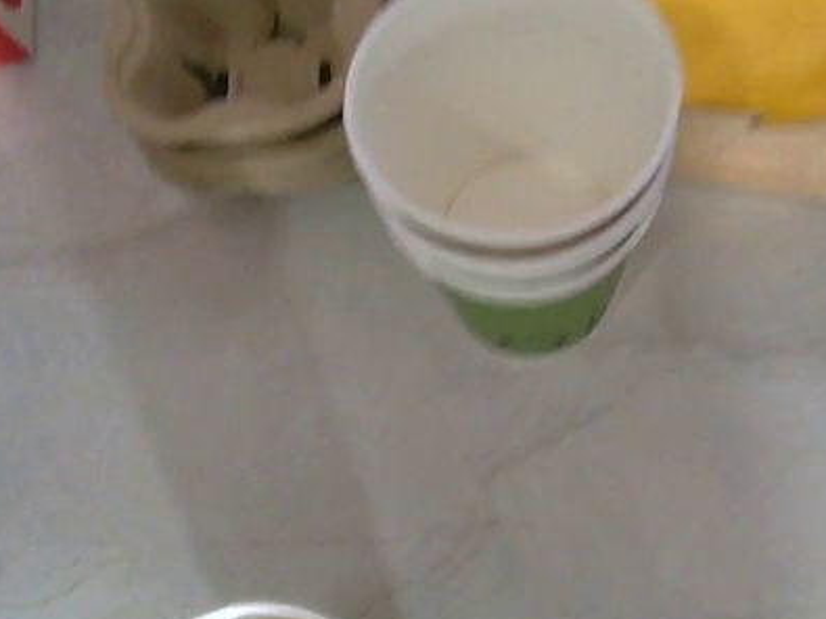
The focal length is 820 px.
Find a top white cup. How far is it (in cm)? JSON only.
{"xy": [513, 99], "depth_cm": 24.7}
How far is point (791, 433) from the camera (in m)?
0.331
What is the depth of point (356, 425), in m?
0.342
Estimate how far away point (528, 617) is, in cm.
31.8
